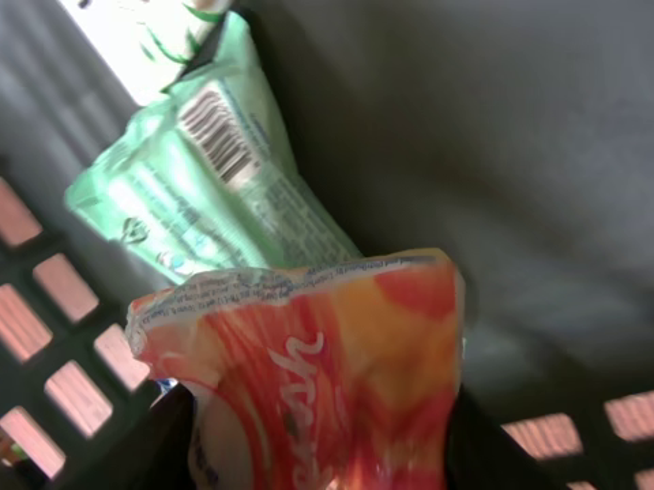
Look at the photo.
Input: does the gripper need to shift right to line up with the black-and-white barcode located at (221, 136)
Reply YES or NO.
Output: NO
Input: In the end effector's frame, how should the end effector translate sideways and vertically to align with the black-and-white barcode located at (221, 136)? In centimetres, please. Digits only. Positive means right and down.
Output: -2, -4
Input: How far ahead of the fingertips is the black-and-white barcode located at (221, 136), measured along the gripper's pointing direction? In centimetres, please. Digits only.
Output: 6
